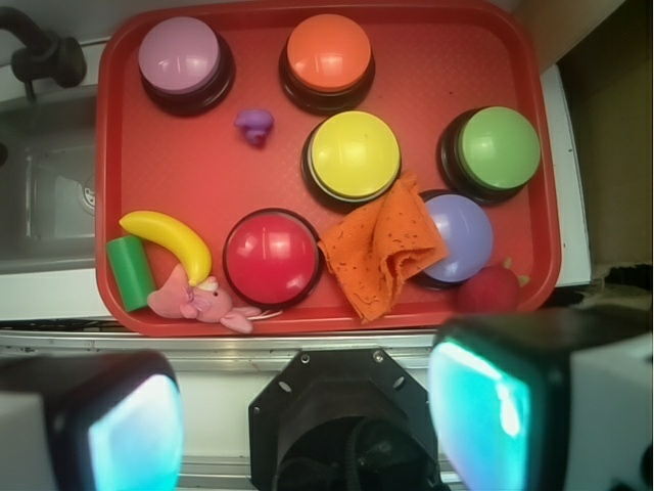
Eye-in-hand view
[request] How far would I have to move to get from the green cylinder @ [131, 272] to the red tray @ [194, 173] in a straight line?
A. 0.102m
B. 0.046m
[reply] A
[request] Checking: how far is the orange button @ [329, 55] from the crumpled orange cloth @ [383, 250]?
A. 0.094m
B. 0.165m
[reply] B
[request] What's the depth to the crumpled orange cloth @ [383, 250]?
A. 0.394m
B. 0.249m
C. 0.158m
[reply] B
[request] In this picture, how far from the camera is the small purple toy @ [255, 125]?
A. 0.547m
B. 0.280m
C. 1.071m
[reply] B
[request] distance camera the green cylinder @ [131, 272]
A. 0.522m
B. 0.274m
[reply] B
